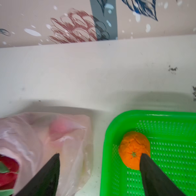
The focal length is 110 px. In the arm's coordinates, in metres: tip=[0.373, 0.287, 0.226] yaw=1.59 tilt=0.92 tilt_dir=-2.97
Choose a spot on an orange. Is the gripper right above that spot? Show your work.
Orange: at (132, 149)
Where the gripper would land: (113, 154)
Offset right in the picture: about 0.039 m
Offset up in the picture: about 0.008 m
Picture right, in the arm's axes = (cos(yaw), sin(yaw)) = (cos(1.59), sin(1.59)) = (-0.019, 1.000)
Picture up, in the arm's axes = (-sin(yaw), cos(yaw)) = (-1.000, -0.019)
Move = offset right * picture right + offset up * picture up = 0.039 * (-0.019, 1.000) + 0.008 * (-1.000, -0.019) = (-0.009, 0.039) m
Target = tip + move = (0.373, 0.287) + (-0.009, 0.039) = (0.364, 0.326) m
Distance to move = sqrt((-0.009)^2 + 0.039^2) = 0.040 m
Lined up (within 0.02 m)? 0.040 >= 0.02, so no
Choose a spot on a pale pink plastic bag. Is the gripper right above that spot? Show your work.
Pale pink plastic bag: at (21, 135)
Where the gripper would land: (113, 154)
Offset right in the picture: about -0.183 m
Offset up in the picture: about 0.034 m
Picture right, in the arm's axes = (cos(yaw), sin(yaw)) = (cos(1.59), sin(1.59)) = (-0.019, 1.000)
Picture up, in the arm's axes = (-sin(yaw), cos(yaw)) = (-1.000, -0.019)
Move = offset right * picture right + offset up * picture up = -0.183 * (-0.019, 1.000) + 0.034 * (-1.000, -0.019) = (-0.031, -0.184) m
Target = tip + move = (0.373, 0.287) + (-0.031, -0.184) = (0.342, 0.103) m
Distance to move = sqrt((-0.031)^2 + (-0.184)^2) = 0.187 m
Lined up (within 0.02 m)? 0.187 >= 0.02, so no
